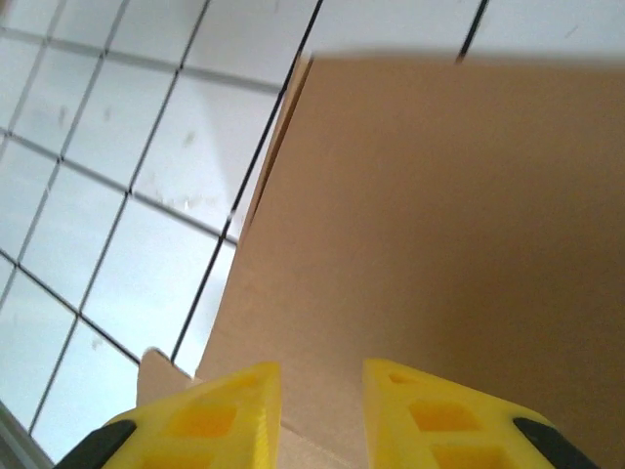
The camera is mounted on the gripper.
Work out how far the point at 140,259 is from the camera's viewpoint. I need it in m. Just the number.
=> 0.272
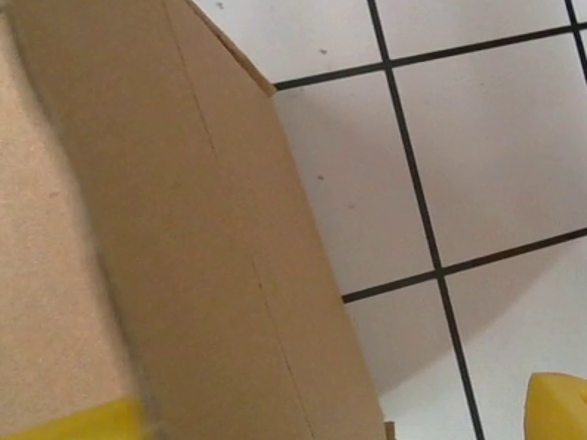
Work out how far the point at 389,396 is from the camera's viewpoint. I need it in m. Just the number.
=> 0.263
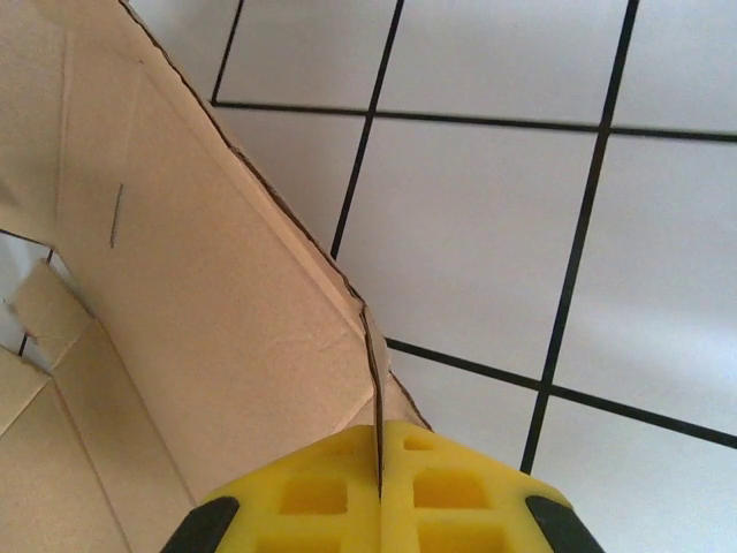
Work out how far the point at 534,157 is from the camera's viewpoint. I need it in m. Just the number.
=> 0.181
